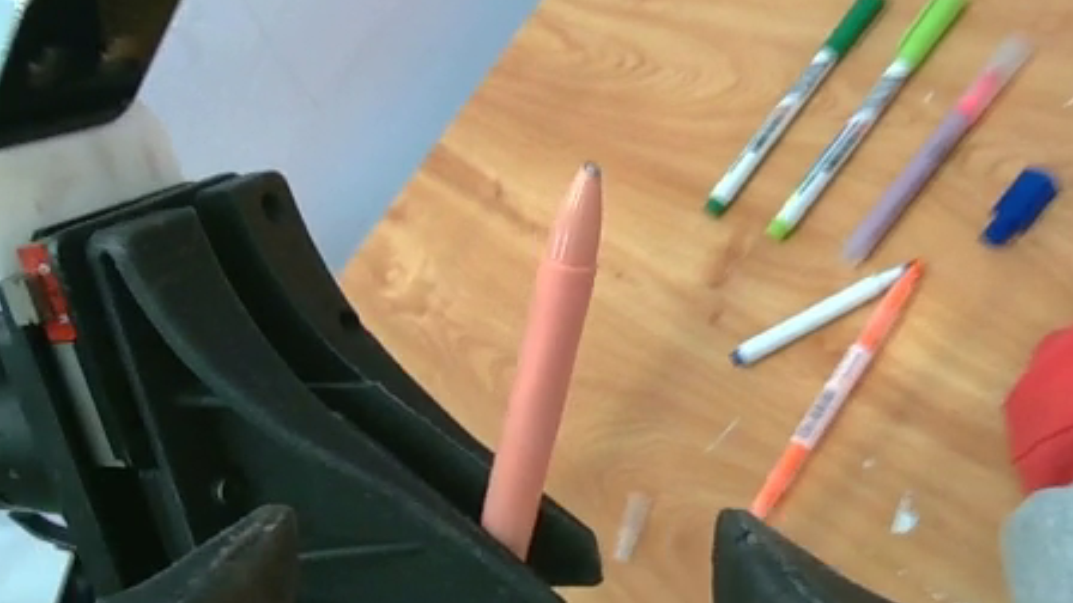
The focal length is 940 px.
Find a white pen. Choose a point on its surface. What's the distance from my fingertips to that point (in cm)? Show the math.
Where the fingertips would meet: at (470, 528), depth: about 14.9 cm
White pen: at (820, 317), depth: about 41.0 cm
Forward = object depth - fingertip depth = 41.0 - 14.9 = 26.1 cm
Right of the fingertips: about 14.3 cm
Down from the fingertips: about -5.9 cm
Straight-line distance = sqrt(forward^2 + right^2 + down^2) = sqrt(26.1^2 + 14.3^2 + (-5.9)^2) = 30.3 cm
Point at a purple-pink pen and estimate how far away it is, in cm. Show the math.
Location: (932, 144)
Opposite edges: (849, 260), (1023, 40)
Span in the image = sqrt((1023 - 849)^2 + (260 - 40)^2) = 280 px
Real span: about 12.5 cm
Depth = focal length * real span / span in the image = 940 * 12.5 / 280 = 42.0 cm
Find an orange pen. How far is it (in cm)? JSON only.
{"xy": [844, 386], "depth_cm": 38.7}
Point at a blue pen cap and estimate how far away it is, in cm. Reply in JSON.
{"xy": [1019, 202], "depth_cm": 36.7}
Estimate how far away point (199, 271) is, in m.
0.189
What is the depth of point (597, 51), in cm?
62.3
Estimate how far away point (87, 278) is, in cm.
18.1
